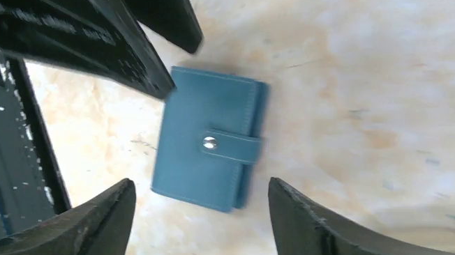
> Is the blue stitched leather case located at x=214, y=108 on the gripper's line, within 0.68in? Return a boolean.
false
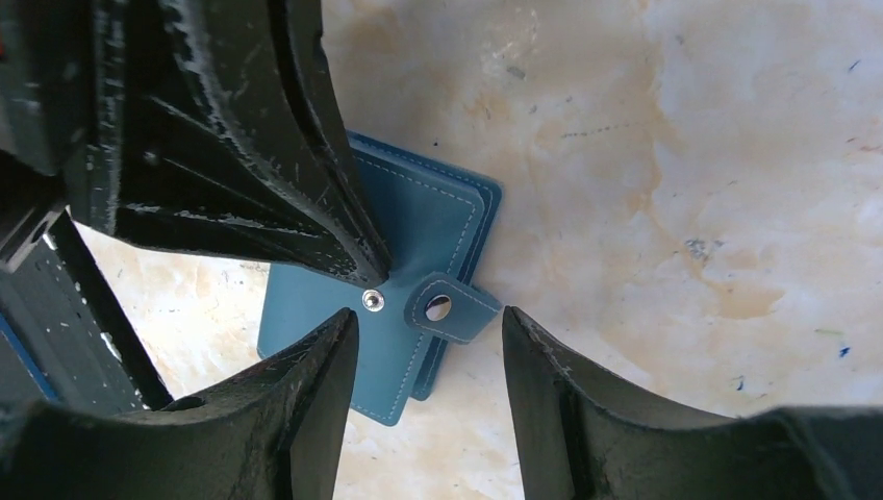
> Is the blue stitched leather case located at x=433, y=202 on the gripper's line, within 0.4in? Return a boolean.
false
